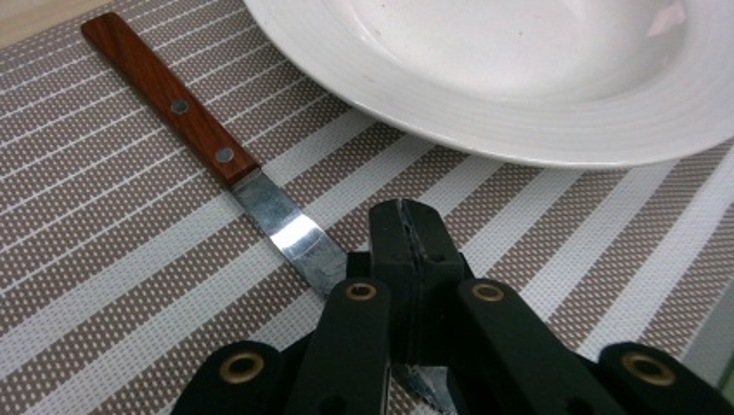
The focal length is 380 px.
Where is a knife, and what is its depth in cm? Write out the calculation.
Pixel: (312, 251)
Endpoints: (203, 160), (230, 135)
Span in pixels = sqrt((230 - 203)^2 + (160 - 135)^2) = 37 px
Physical span: about 1.2 cm
Depth = focal length * physical span / span in pixels = 380 * 1.2 / 37 = 12.3 cm
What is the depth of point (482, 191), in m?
0.136
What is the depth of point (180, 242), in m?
0.120
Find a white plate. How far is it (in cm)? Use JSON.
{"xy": [582, 83], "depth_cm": 14.8}
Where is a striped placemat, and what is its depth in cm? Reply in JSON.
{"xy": [146, 280], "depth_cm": 11.4}
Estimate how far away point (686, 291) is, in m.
0.124
